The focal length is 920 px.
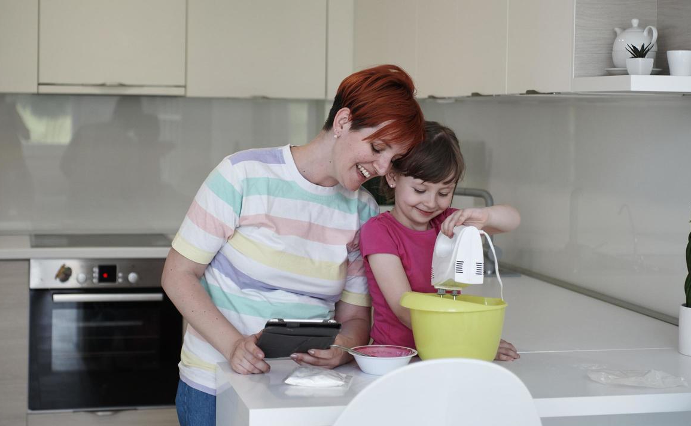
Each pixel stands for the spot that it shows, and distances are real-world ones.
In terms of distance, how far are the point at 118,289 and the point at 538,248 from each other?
5.03ft

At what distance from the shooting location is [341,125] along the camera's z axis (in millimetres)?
1733

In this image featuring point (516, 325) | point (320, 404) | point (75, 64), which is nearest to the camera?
point (320, 404)

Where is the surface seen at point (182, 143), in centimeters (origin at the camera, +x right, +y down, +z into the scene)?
(-72, -30, 402)

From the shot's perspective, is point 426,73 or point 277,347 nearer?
point 277,347

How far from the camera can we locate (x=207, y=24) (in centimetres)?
363

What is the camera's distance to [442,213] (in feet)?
6.54

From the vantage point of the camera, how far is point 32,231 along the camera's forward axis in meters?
3.87

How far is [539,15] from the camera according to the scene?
2.22 metres

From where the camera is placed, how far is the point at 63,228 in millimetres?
3897

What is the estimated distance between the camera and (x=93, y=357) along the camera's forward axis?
3401 mm

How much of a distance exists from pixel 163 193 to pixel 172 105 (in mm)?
387

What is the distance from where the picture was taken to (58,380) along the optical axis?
11.0 ft

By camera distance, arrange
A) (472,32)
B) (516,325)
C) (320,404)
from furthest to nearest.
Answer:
(472,32) > (516,325) > (320,404)

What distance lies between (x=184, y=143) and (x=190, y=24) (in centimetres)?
61

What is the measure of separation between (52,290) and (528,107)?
1.80 metres

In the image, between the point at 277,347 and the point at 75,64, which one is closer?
the point at 277,347

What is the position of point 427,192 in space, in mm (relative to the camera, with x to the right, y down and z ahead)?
(164, -40, 1848)

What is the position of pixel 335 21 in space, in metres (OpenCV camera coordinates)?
(-0.04, -0.79, 3.80)

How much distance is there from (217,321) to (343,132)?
17.0 inches

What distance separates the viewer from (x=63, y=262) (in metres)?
3.33

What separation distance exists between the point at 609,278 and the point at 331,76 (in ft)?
5.43

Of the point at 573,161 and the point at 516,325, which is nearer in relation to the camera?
the point at 516,325
